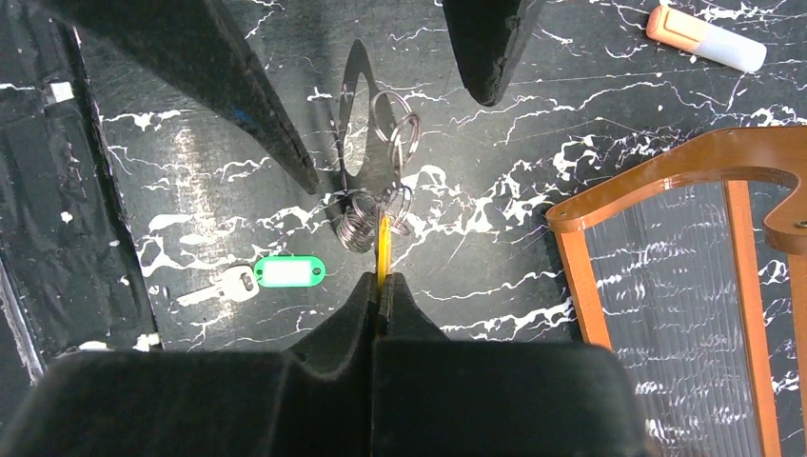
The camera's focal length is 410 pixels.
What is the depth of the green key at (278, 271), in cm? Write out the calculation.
Actual span ≈ 4.8 cm
Edge pixels: (254, 271), (324, 271)
Apparent span = 324 - 254 = 70 px
Distance from the camera = focal length × actual span / apparent span = 410 × 4.8 / 70 = 28.1 cm
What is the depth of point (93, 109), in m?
0.24
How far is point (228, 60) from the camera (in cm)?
6.8
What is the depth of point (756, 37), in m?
0.35
